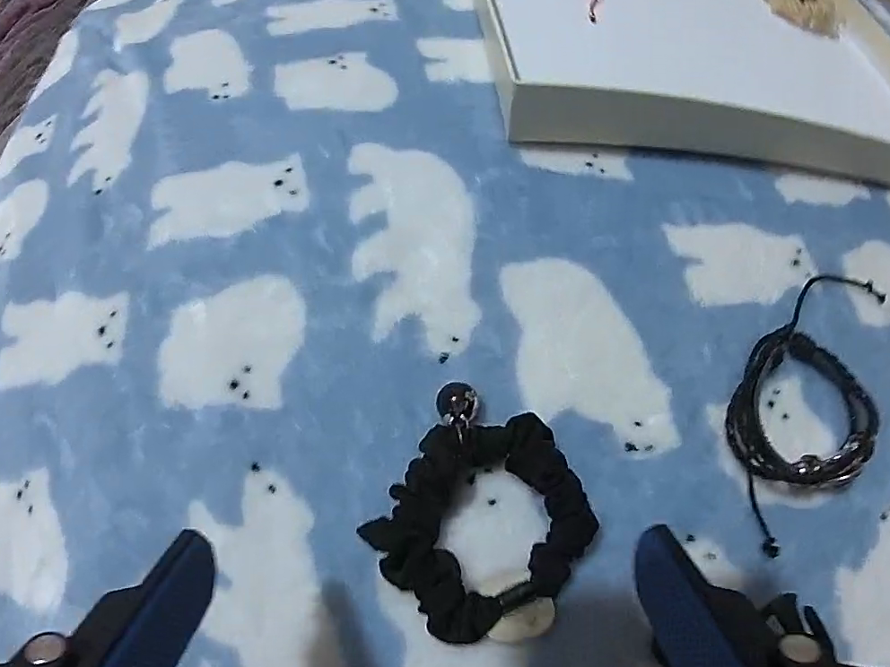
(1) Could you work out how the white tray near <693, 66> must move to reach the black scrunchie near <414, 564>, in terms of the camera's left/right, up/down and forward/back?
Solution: 15.7 cm to the left, 23.2 cm down, 9.8 cm back.
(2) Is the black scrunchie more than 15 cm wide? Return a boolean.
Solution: False
